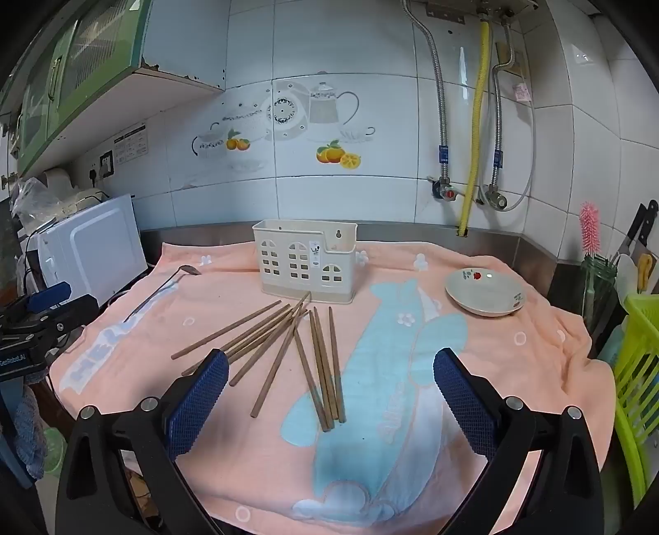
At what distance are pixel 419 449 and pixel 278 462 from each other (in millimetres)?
155

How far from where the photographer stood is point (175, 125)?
1.631 ft

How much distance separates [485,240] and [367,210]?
310 millimetres

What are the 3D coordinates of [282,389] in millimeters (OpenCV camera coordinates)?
(-61, 144, 309)

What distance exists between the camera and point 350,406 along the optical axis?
0.933ft

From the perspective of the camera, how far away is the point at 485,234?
0.54 metres

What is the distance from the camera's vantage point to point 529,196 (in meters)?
0.48

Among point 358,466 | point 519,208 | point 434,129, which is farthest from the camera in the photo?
point 519,208

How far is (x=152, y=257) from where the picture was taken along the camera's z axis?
2.201 feet

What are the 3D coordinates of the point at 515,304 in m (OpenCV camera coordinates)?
(0.378, 0.049, 0.409)

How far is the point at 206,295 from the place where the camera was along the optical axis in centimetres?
51.4

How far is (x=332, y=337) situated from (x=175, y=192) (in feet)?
1.94

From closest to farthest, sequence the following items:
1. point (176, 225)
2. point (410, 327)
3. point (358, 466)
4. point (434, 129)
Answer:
point (358, 466) < point (410, 327) < point (434, 129) < point (176, 225)

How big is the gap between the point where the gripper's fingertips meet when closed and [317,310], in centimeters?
34.1

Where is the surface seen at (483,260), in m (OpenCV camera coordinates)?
(0.374, -0.047, 0.530)

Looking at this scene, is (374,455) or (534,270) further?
(534,270)

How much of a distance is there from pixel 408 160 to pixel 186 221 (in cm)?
60.9

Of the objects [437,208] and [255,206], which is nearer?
[437,208]

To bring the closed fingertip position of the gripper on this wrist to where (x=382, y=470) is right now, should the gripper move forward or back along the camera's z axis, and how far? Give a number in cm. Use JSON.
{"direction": "forward", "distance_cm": 7.6}

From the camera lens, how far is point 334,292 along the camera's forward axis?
1.571ft

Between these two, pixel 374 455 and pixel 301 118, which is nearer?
pixel 374 455

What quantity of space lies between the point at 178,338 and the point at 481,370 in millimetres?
499

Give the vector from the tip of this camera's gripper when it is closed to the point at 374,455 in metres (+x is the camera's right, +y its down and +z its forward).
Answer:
(0.048, 0.152, 0.092)

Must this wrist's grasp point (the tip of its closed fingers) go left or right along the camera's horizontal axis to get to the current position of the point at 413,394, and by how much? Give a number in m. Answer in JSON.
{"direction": "right", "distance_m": 0.108}

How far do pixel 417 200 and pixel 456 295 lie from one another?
23.6cm

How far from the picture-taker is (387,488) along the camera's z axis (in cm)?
18.5

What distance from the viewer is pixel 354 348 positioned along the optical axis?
1.238 feet
